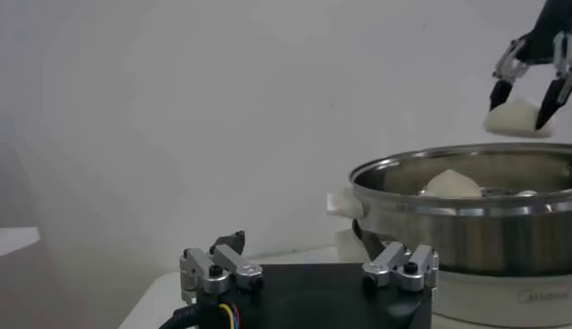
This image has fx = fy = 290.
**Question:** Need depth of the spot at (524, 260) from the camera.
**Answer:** The camera is 24.8 cm from the spot at (524, 260).

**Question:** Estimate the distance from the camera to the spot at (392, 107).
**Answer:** Roughly 65.2 cm from the viewpoint.

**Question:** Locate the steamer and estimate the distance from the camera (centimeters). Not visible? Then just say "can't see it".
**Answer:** (466, 223), 26.0 cm

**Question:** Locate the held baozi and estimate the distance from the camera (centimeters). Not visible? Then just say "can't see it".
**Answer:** (517, 118), 38.8 cm

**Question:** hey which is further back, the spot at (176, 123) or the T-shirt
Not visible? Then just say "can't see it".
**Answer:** can't see it

